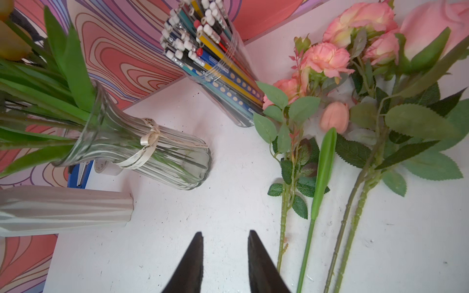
right of the claw: the white vase @ 38,210? no
How far ahead, along the approach direction, is the white vase @ 38,210 from the gripper fingers (centimeters)? about 14.4 centimeters
